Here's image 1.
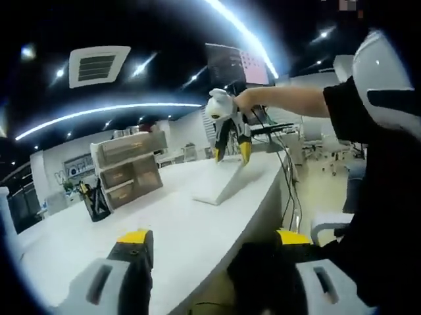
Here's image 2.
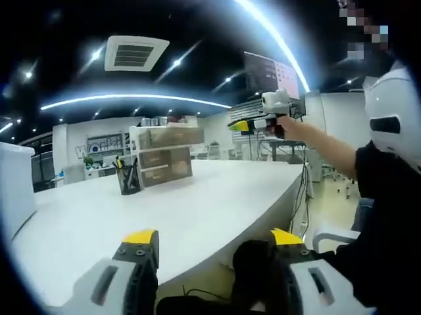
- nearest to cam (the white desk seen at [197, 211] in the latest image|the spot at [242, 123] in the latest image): white desk seen at [197, 211] in the latest image
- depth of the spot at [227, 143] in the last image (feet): 18.5
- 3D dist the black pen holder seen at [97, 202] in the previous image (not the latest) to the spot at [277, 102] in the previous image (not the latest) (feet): 2.1
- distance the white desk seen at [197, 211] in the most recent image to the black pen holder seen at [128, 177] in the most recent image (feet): 1.0
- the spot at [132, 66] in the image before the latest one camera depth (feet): 6.1
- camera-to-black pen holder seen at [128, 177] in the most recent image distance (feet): 1.4
